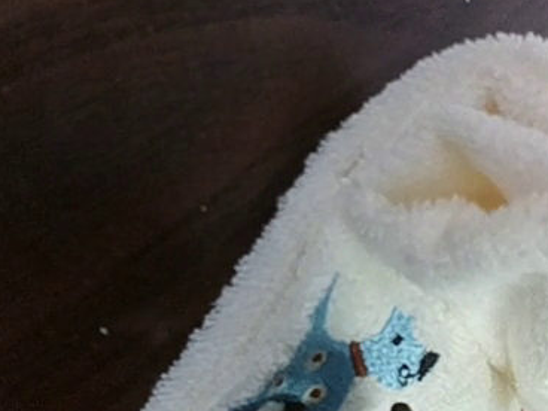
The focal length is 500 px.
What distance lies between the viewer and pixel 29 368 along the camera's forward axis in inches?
2.89

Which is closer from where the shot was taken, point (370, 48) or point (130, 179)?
point (130, 179)

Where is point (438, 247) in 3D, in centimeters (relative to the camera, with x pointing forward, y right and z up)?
(8.4, 2.8, -0.8)

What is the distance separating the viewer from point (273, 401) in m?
0.090

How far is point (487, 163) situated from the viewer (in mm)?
83

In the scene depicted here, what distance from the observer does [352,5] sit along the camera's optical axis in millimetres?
98

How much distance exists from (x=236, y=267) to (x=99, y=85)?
0.041 m

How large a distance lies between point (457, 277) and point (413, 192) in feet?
0.058

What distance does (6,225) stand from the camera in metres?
0.069

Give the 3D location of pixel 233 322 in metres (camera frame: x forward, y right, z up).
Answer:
(0.088, -0.008, -0.021)

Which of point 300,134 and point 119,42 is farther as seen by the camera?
point 300,134

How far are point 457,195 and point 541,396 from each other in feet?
0.162

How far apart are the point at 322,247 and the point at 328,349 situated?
2.0 centimetres

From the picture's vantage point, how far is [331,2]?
9.5cm

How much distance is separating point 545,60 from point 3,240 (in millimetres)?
100

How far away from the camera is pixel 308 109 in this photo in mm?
96

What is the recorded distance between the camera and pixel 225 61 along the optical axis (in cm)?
8.5

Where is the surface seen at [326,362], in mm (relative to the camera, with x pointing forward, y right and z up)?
(94, 10, -31)

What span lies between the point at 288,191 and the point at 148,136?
3.0 cm

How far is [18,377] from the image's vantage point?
0.072 metres
